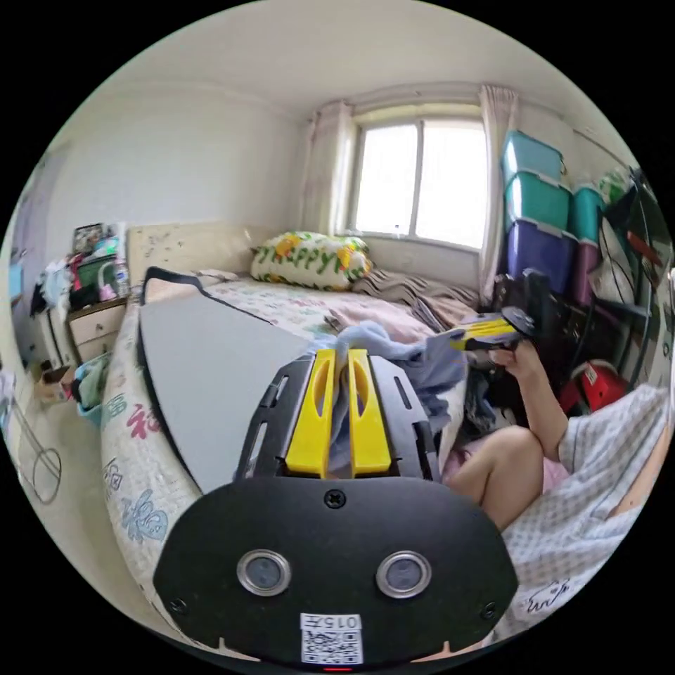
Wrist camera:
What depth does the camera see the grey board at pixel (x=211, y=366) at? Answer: ~14.8 inches.
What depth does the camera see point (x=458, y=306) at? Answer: ~33.8 inches.
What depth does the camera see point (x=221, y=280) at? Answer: ~55.6 inches.
